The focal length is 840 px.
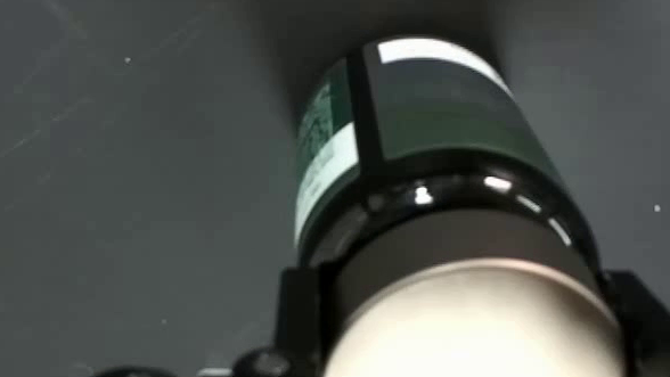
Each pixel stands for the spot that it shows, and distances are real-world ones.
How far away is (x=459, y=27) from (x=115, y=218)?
0.124m

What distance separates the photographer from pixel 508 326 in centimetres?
14.2

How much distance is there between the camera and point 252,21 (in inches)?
9.45

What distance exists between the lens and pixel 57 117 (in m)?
0.255

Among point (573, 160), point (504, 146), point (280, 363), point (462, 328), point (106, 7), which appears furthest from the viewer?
point (573, 160)

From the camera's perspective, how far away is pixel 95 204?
0.882ft

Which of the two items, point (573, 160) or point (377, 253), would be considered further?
point (573, 160)

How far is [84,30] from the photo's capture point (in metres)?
0.242

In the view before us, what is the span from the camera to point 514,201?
158 millimetres

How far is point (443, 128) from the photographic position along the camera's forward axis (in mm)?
178

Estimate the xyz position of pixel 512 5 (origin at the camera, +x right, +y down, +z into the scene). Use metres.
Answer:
(0.049, -0.051, 0.238)

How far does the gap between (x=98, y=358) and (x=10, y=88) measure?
104 millimetres

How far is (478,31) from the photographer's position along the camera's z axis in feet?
0.792

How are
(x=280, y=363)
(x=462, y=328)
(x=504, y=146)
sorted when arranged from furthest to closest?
(x=504, y=146) > (x=462, y=328) > (x=280, y=363)

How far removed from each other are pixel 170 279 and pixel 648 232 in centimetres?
15.8

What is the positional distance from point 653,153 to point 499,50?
0.195 feet

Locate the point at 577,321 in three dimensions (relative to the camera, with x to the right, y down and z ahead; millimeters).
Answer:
(41, 23, 142)

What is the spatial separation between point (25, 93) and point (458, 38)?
13.0 cm

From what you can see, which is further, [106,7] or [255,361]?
[106,7]

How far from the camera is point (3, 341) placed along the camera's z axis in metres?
0.295

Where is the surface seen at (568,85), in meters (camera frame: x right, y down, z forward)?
(0.068, -0.030, 0.249)

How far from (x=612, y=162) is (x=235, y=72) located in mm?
118

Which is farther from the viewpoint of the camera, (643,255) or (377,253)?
(643,255)
